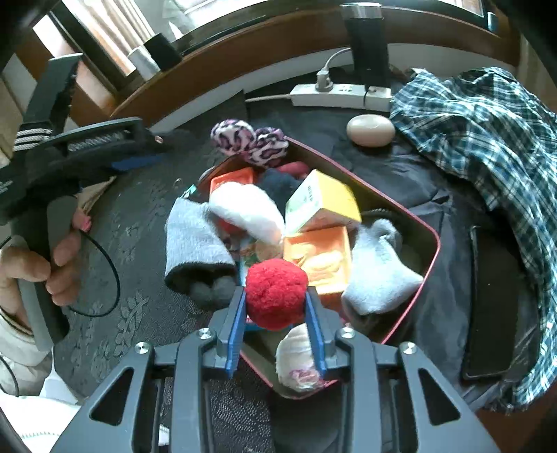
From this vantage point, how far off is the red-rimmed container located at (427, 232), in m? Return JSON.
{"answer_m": 0.14}
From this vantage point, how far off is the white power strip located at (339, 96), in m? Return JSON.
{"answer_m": 0.30}
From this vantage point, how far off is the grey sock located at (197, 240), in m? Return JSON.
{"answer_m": 0.17}
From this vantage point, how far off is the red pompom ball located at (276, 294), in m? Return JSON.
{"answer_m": 0.11}
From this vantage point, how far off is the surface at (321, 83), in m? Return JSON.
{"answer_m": 0.30}
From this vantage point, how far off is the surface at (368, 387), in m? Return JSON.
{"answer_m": 0.05}
